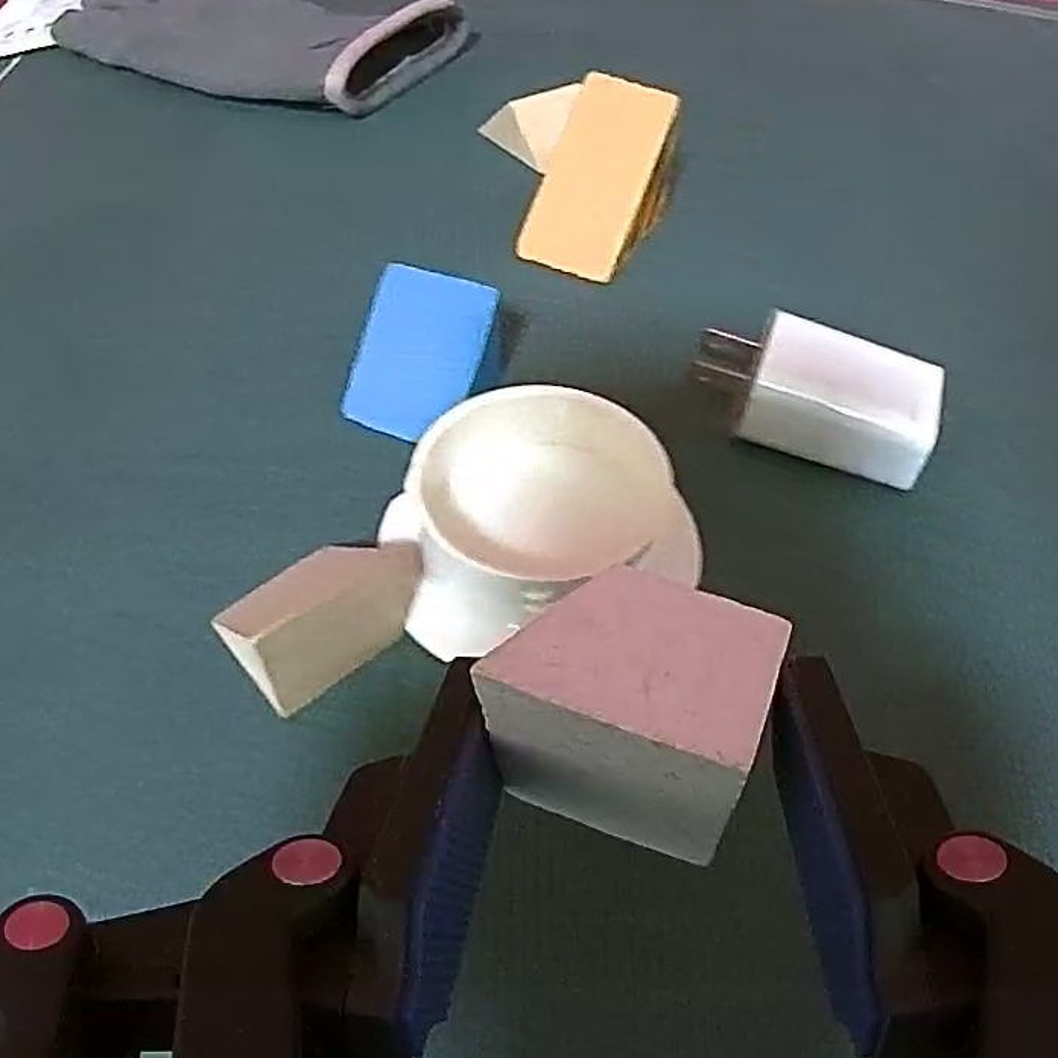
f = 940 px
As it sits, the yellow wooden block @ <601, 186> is 40 mm tall.
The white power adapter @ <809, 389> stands 23 mm high.
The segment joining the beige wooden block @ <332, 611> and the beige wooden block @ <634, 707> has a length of 77 mm.
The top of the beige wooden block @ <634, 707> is 66 mm above the tabletop.
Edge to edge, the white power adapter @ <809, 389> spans 31 mm.
